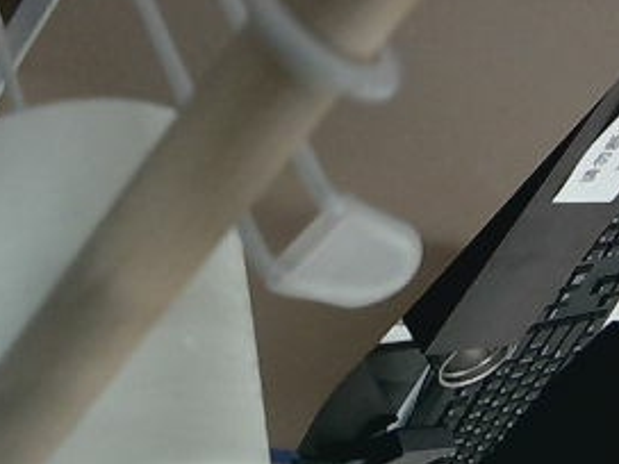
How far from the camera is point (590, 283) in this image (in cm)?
76.9

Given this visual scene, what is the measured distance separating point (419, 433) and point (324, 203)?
599 millimetres

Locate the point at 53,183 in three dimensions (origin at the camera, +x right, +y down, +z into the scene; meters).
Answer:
(-0.047, -0.009, 0.196)

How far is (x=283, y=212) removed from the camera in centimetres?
42.0

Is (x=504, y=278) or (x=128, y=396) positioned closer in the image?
(x=128, y=396)

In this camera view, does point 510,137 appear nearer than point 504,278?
Yes

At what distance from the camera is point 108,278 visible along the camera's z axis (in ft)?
0.41

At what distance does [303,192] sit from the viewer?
1.365 ft

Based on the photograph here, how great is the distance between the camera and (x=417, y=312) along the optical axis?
63.4 centimetres

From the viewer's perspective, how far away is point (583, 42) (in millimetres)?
418

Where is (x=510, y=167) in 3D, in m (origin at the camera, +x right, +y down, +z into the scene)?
(0.089, -0.029, 0.463)

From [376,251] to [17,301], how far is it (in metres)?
0.07

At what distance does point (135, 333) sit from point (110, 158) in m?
0.07

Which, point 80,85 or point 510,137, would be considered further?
point 510,137

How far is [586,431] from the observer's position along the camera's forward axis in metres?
0.56

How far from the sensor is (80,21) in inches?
12.24

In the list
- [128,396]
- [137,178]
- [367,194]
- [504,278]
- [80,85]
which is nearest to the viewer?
[137,178]

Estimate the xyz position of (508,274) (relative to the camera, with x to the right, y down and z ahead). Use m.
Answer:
(0.116, 0.024, 0.610)

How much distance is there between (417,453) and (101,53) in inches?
19.07

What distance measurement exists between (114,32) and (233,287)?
13.8 centimetres

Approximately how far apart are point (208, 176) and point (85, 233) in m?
0.08

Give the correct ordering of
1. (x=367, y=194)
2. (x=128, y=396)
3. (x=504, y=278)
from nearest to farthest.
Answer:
(x=128, y=396) < (x=367, y=194) < (x=504, y=278)

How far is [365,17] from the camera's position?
0.11 m
